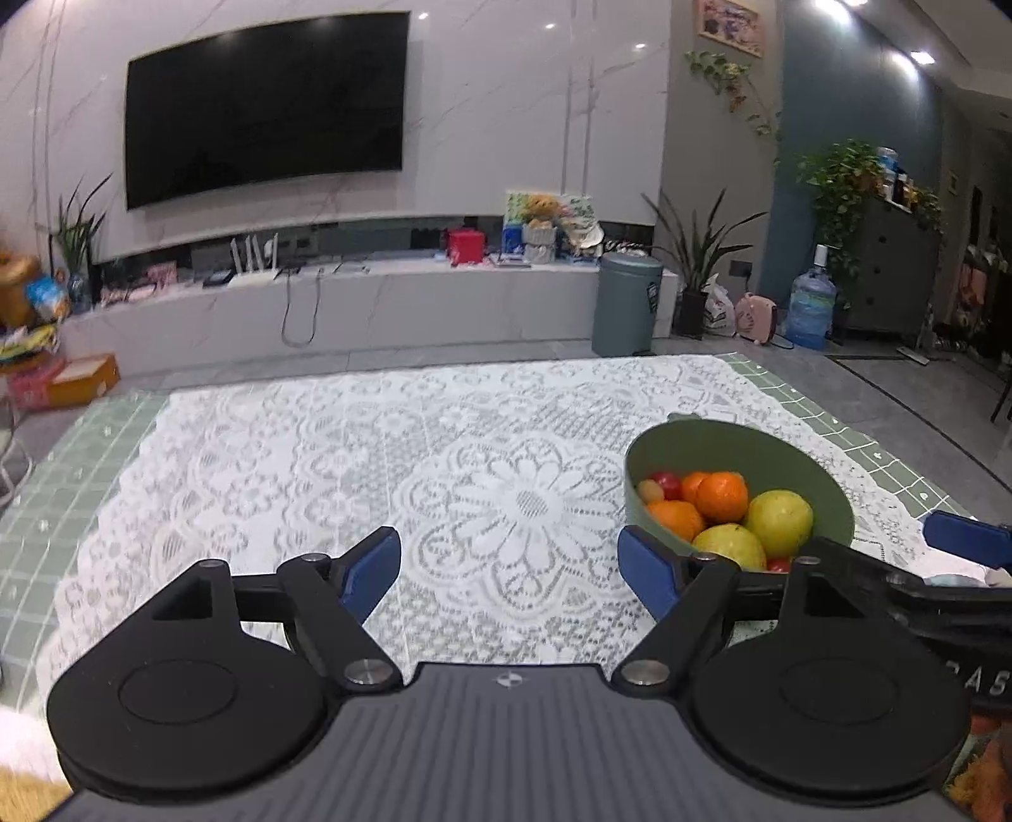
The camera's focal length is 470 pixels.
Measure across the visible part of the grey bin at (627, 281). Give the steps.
Physical span: about 24.3 cm
Opposite edges: (596, 303), (657, 310)
Apparent span = sqrt((657 - 596)^2 + (310 - 303)^2) = 61 px
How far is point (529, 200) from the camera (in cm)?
187.1
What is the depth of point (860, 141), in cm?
192.5
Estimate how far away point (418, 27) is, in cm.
138.8
